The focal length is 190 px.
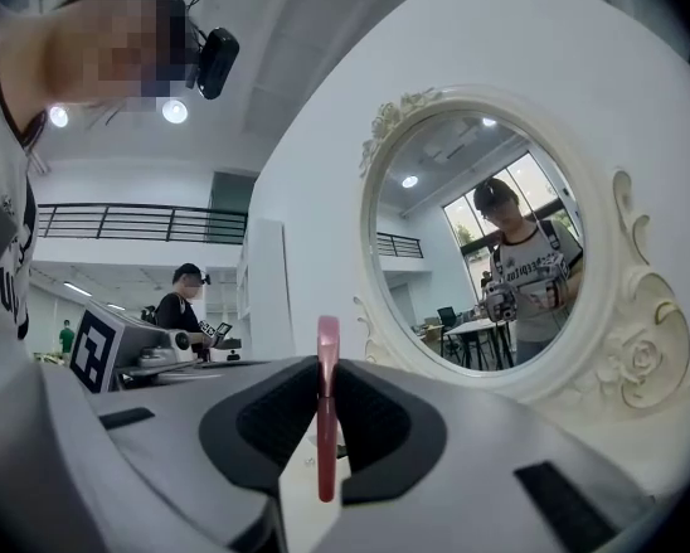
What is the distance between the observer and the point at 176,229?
2.808m

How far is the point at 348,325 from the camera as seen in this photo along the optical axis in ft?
2.040

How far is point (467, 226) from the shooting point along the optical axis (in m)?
0.336

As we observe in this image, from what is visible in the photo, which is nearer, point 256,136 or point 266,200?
point 266,200

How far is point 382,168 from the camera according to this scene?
1.524 ft

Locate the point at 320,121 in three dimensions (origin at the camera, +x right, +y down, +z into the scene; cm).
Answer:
(-12.5, -84.6, 84.4)

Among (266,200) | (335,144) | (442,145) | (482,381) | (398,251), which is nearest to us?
(482,381)

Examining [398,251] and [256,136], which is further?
[256,136]

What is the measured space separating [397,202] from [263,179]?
8.120ft

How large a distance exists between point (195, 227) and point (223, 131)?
7.525 feet

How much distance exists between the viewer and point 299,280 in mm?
1020

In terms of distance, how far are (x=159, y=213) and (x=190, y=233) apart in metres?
0.826

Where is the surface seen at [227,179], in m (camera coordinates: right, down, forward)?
(-2.742, -2.246, 3.631)

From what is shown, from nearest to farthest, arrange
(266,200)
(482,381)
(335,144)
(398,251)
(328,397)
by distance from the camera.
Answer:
(328,397) → (482,381) → (398,251) → (335,144) → (266,200)

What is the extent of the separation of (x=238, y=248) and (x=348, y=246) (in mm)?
3411

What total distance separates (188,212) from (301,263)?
374.8 centimetres

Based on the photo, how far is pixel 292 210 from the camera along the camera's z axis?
114.2cm

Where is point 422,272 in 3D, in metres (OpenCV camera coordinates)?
(0.179, -0.007, 0.425)

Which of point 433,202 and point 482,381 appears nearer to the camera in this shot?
point 482,381

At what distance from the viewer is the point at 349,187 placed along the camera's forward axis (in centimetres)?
63.0

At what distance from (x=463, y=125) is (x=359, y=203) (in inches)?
12.72

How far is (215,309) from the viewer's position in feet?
9.450

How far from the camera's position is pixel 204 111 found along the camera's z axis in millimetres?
2508
